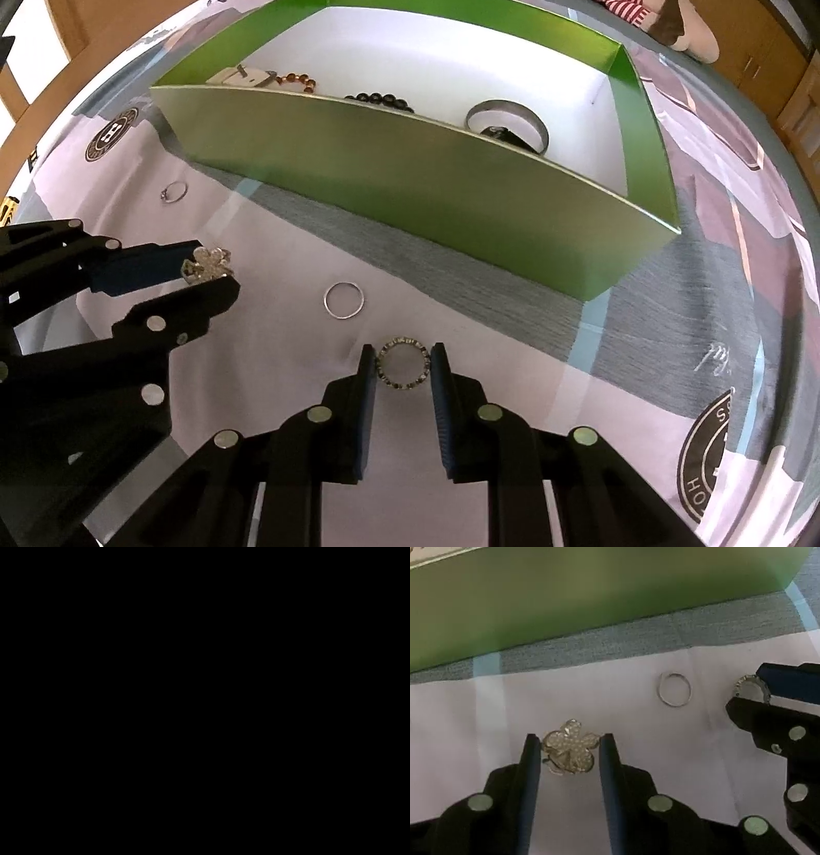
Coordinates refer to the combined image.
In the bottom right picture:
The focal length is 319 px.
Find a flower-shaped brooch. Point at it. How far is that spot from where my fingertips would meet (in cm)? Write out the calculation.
Where the fingertips would meet: at (568, 746), depth ≈ 13.1 cm
Flower-shaped brooch: at (571, 751), depth ≈ 11.8 cm
Ahead = object depth - fingertip depth = 11.8 - 13.1 = -1.3 cm
Right of the fingertips ≈ 0.1 cm
Down from the fingertips ≈ -0.1 cm
Total distance = √(ahead² + right² + down²) = √((-1.3)² + 0.1² + (-0.1)²) = 1.3 cm
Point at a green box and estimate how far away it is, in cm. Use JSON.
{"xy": [569, 587], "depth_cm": 13.5}
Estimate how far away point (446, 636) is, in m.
0.143
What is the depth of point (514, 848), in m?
0.067
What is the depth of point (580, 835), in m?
0.122
